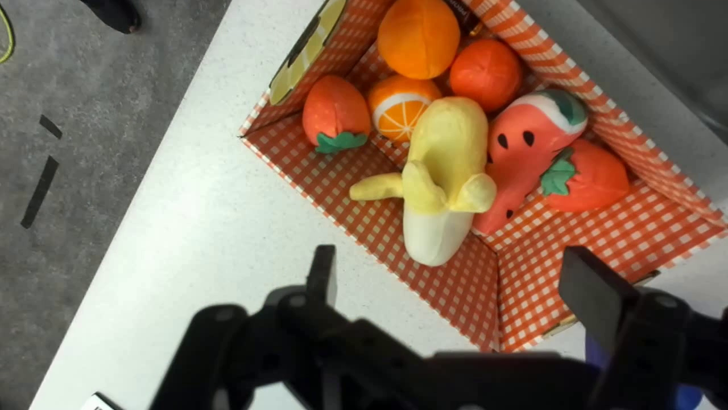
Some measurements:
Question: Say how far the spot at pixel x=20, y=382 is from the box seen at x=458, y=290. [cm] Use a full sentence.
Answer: The straight-line distance between the spot at pixel x=20, y=382 and the box seen at x=458, y=290 is 326.7 cm.

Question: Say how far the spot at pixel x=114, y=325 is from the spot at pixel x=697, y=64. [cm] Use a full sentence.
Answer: The straight-line distance between the spot at pixel x=114, y=325 and the spot at pixel x=697, y=64 is 71.4 cm.

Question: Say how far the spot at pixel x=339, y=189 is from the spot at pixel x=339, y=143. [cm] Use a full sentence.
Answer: The straight-line distance between the spot at pixel x=339, y=189 and the spot at pixel x=339, y=143 is 3.6 cm.

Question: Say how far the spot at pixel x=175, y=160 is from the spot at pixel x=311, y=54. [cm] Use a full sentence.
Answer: The straight-line distance between the spot at pixel x=175, y=160 and the spot at pixel x=311, y=54 is 27.7 cm.

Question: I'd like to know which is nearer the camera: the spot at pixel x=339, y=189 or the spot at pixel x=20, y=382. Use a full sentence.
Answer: Looking at the spot at pixel x=339, y=189 and the spot at pixel x=20, y=382, what sits nearer the lens is the spot at pixel x=339, y=189.

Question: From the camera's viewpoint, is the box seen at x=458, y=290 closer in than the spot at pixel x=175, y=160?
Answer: yes

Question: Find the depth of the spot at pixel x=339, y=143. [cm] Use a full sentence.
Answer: The z-distance from the camera to the spot at pixel x=339, y=143 is 30.1 cm.

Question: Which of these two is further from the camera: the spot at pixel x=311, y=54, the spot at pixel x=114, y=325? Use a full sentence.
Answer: Of the spot at pixel x=311, y=54 and the spot at pixel x=114, y=325, the camera is farther from the spot at pixel x=114, y=325.

